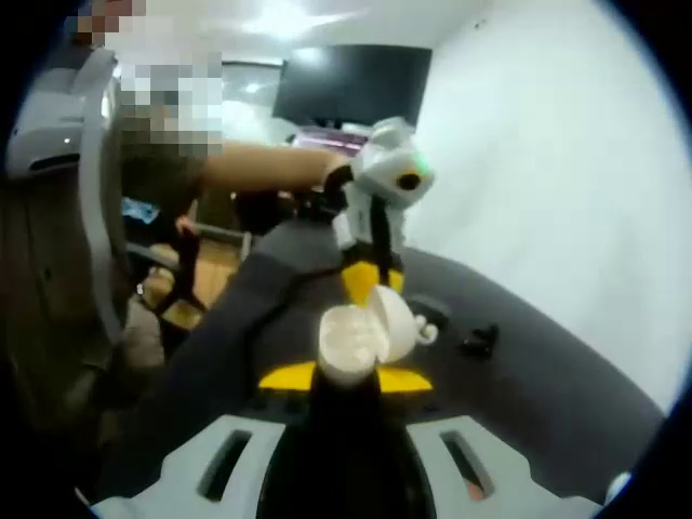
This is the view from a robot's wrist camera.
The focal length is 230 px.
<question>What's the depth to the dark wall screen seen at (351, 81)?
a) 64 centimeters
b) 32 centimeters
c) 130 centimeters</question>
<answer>a</answer>
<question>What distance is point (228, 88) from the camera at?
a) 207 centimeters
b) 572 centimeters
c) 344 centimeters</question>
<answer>a</answer>
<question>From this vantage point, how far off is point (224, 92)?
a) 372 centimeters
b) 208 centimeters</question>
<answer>b</answer>
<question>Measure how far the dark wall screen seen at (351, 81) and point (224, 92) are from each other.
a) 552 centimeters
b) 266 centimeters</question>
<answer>b</answer>
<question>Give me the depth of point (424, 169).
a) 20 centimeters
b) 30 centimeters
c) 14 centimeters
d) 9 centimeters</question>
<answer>a</answer>
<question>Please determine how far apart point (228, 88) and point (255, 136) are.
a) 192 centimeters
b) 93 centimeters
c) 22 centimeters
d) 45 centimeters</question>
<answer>b</answer>
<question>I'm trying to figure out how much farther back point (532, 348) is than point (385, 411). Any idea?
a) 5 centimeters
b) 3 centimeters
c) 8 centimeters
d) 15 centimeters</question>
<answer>d</answer>
